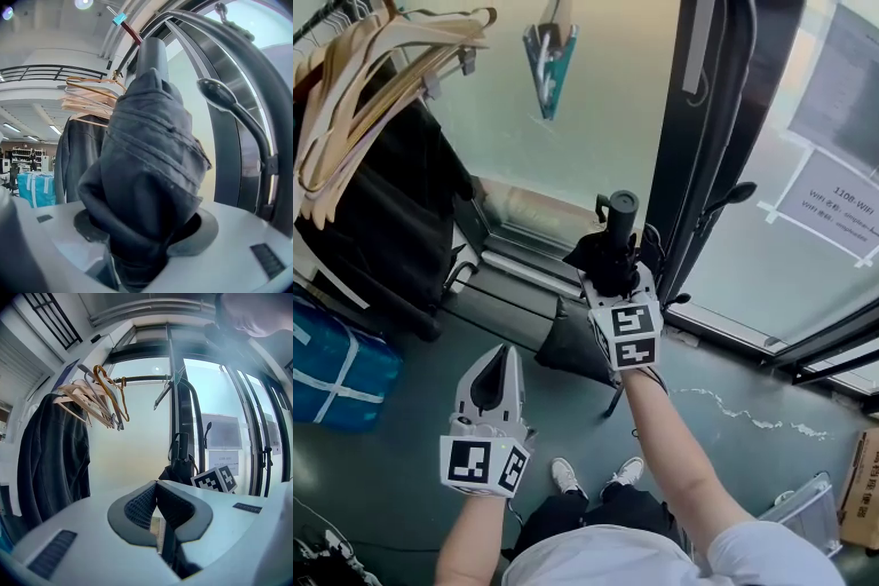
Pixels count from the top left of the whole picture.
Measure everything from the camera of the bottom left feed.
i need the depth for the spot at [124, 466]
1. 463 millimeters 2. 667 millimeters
2. 667 millimeters
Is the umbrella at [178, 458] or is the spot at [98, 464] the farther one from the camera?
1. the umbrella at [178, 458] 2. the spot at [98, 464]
2. the spot at [98, 464]
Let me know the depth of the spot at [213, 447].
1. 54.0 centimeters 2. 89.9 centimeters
1. 54.0 centimeters
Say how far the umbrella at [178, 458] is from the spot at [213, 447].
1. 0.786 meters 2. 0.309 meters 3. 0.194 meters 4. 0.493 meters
4. 0.493 meters
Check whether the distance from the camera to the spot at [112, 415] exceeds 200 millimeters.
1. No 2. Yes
2. Yes
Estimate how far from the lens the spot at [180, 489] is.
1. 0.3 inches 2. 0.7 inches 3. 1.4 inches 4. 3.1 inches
4. 3.1 inches
